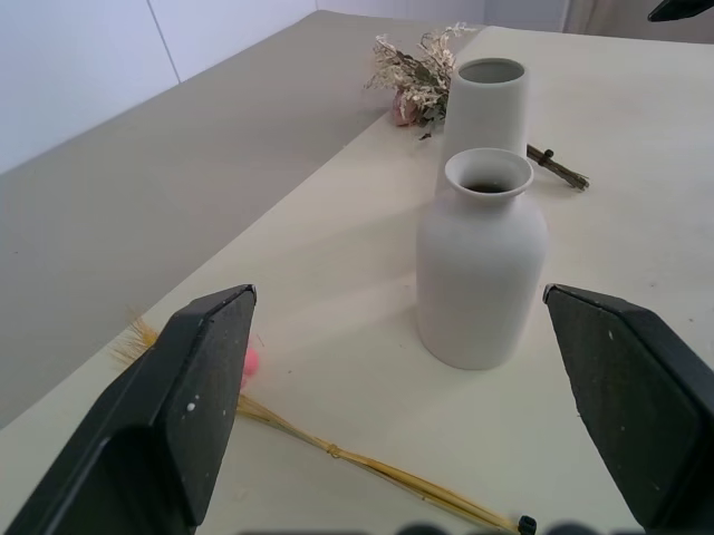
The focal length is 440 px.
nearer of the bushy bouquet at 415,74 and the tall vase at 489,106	The tall vase.
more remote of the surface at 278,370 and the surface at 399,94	The surface at 399,94.
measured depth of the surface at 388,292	36.6 cm.
